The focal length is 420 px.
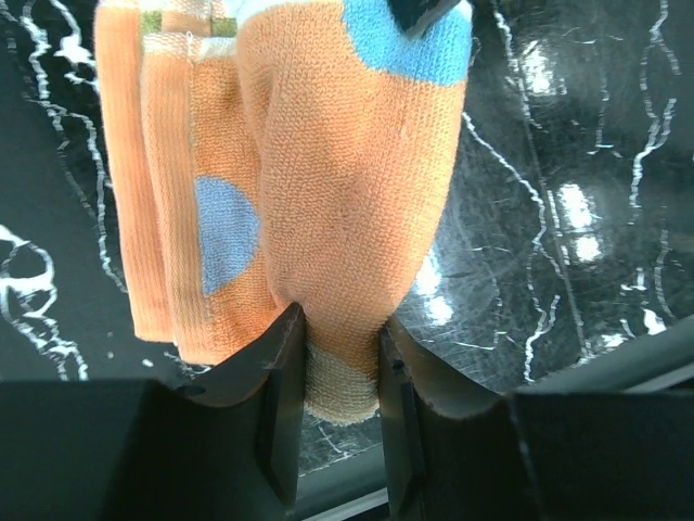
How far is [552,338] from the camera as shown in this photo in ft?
0.62

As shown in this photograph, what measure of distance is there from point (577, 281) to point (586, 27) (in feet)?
0.33

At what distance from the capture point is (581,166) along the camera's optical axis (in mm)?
169

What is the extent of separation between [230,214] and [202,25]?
6.0 cm

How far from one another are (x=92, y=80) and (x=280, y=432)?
14.1 centimetres

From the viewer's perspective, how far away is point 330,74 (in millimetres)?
110

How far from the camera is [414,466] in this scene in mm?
61

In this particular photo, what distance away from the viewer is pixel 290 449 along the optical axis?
0.10 metres

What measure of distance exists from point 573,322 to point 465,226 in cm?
6.9

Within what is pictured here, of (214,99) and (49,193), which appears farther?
(49,193)

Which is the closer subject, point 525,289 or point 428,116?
point 428,116

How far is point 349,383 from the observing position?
0.417 ft

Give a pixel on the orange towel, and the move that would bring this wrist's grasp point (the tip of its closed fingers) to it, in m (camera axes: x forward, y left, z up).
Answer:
(326, 185), offset (-0.032, 0.004, 0.041)

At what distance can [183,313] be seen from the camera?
149 mm

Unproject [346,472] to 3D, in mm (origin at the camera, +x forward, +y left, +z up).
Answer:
(200, 1, -99)

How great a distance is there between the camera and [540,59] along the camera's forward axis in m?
0.16

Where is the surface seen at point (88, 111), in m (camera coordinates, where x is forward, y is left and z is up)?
(0.150, 0.093, 0.055)
